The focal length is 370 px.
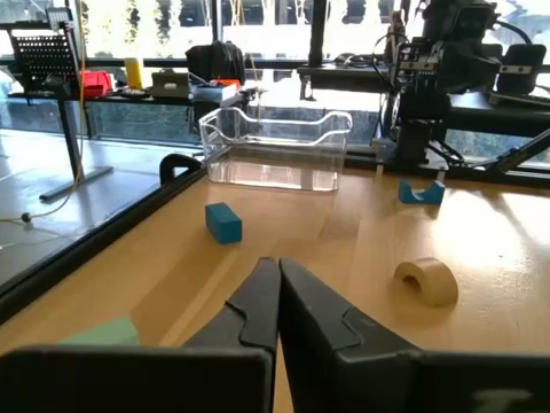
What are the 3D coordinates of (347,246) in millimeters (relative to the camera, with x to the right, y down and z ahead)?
(90, 50, 473)

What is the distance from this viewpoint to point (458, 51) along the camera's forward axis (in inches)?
19.82

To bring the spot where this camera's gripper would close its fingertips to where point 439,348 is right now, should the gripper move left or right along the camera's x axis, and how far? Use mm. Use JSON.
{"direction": "right", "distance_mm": 136}

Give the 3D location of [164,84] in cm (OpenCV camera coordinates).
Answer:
(-62.4, -68.6, 204.5)

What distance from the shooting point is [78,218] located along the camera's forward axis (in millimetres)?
2464

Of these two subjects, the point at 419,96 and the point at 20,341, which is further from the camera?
the point at 419,96

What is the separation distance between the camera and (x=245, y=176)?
65.5 centimetres

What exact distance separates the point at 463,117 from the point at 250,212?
29.42 inches

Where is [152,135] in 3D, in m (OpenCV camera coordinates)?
(-1.212, -0.698, 3.591)

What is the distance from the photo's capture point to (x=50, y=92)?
2.082 metres

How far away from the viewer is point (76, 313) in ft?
1.089

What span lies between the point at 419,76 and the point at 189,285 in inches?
17.96

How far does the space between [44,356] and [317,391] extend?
4.9 centimetres

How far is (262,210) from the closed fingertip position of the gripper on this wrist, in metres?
0.457

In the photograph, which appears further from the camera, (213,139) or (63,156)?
(63,156)

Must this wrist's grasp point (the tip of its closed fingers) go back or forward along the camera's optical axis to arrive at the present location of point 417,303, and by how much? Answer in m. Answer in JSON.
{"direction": "forward", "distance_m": 0.263}

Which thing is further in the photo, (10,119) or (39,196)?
(10,119)

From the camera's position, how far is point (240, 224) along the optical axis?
1.535 feet

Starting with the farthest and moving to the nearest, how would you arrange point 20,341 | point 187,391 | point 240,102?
point 240,102
point 20,341
point 187,391

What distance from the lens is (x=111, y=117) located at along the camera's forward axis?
11.833ft

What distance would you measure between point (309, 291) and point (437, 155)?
72.4cm

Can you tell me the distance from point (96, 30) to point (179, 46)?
827 millimetres

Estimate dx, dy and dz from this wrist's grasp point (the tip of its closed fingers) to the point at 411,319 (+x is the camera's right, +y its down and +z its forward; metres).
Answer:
(0.124, 0.084, 0.241)

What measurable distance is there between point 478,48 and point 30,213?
9.233 ft

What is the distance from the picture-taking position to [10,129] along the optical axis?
410.4cm

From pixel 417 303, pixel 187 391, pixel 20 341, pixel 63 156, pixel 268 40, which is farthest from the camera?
pixel 63 156

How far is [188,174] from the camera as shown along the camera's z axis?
67.0 cm
